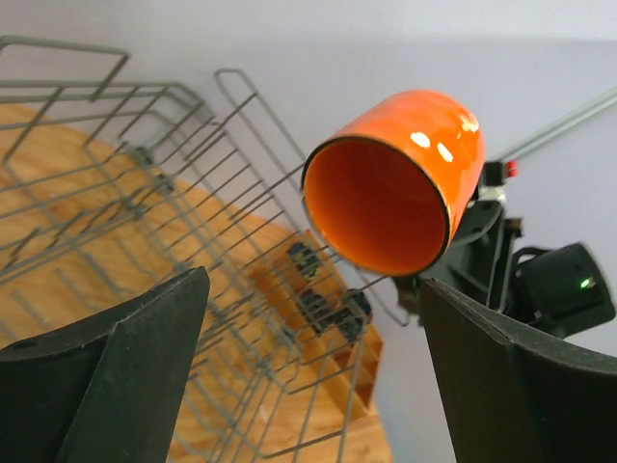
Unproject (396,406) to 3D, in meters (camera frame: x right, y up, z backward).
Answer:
(0.195, -0.407, -0.889)

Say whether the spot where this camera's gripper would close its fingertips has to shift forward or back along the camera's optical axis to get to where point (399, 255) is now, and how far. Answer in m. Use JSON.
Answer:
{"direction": "forward", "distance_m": 0.072}

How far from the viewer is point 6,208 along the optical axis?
1.297 feet

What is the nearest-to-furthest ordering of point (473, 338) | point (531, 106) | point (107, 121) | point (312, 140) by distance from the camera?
point (473, 338) → point (107, 121) → point (312, 140) → point (531, 106)

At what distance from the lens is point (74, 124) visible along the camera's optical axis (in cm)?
52.3

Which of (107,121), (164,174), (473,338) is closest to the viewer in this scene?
(473,338)

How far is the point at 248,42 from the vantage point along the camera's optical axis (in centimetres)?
50.4

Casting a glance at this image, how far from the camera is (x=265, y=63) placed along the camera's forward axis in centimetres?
53.8

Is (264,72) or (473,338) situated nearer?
(473,338)

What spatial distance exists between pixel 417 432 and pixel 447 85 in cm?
73.8

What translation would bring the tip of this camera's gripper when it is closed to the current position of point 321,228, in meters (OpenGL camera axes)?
(0.005, 0.023, -0.079)

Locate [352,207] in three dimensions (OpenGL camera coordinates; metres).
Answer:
(0.024, 0.017, -0.241)

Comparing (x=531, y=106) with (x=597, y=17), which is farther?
(x=531, y=106)

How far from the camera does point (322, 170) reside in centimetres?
21.4

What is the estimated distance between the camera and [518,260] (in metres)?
0.36

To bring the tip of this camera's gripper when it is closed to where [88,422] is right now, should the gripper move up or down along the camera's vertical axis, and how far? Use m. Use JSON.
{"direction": "down", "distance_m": 0.019}

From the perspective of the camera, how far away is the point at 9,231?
0.39 metres

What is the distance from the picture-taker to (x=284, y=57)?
0.54 metres

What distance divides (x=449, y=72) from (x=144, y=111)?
1.646ft

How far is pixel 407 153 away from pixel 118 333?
13.6 centimetres

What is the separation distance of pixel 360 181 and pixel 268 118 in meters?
0.43

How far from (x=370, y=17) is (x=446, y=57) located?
17.0 centimetres

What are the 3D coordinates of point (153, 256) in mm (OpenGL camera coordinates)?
(-224, -29, -523)

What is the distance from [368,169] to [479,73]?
1.821ft

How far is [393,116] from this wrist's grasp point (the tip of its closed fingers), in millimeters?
100

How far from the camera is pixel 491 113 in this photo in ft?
2.53
